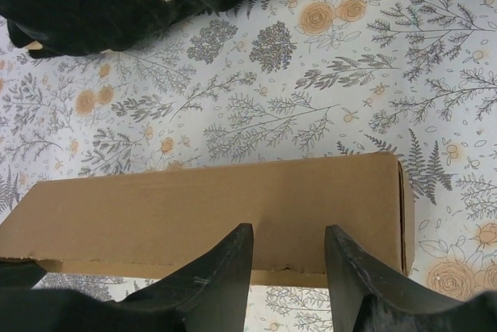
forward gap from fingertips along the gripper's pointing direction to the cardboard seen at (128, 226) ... 31 mm.
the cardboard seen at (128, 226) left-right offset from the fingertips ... 92 mm to the left.
